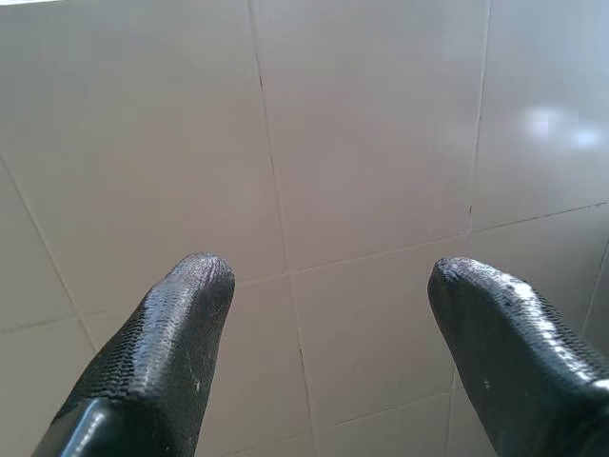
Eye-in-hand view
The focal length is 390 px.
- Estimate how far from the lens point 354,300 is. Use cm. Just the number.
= 40.5
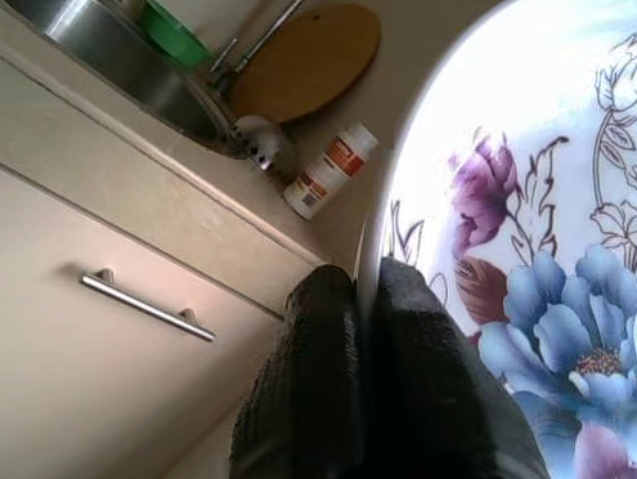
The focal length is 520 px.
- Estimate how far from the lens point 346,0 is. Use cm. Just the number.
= 96.2
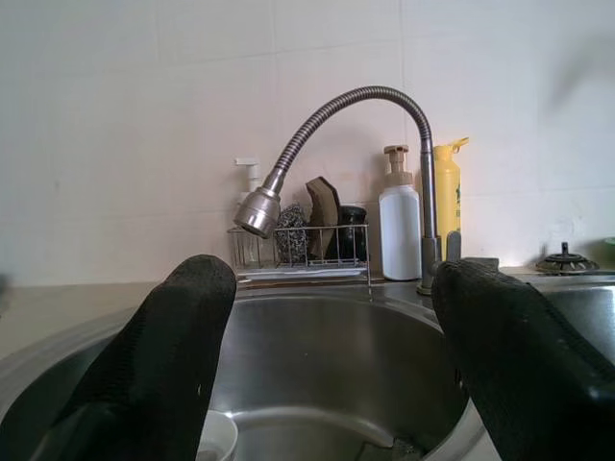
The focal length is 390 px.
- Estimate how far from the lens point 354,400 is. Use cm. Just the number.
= 48.9
